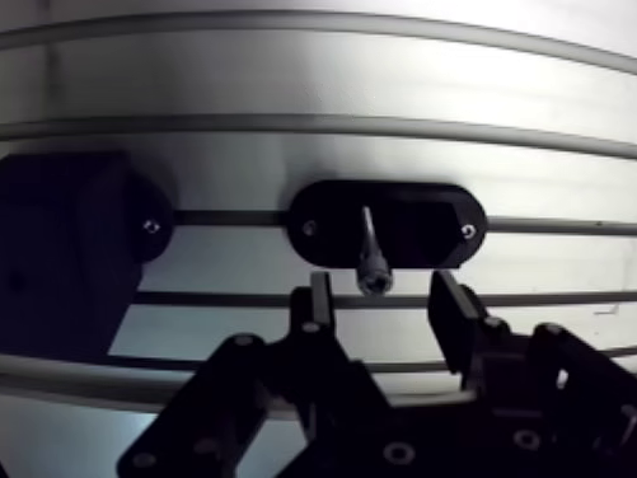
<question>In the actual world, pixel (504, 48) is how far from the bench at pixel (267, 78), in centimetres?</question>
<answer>Looks like 11.8 centimetres.</answer>
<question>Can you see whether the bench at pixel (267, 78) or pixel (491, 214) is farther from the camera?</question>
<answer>The farther one is pixel (491, 214).</answer>
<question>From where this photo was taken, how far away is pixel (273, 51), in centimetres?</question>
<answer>Somewhere near 21.3 centimetres.</answer>
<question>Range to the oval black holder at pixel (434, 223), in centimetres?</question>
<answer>The depth is 24.2 centimetres.</answer>
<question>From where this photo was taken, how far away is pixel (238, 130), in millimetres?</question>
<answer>Approximately 230 millimetres.</answer>
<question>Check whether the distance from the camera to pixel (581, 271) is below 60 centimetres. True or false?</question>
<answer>True</answer>
